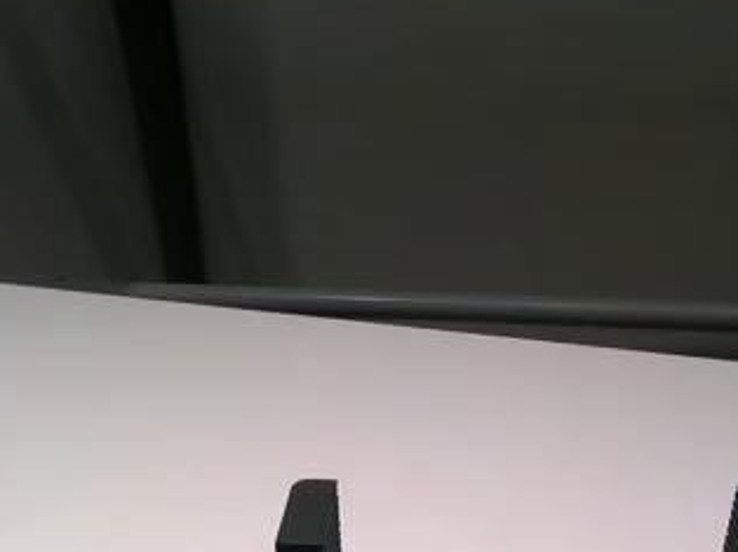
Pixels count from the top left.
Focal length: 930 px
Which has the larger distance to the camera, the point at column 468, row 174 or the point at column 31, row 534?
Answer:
The point at column 468, row 174
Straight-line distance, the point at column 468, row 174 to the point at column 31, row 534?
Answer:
0.650 metres
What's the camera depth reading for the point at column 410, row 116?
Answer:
0.914 metres
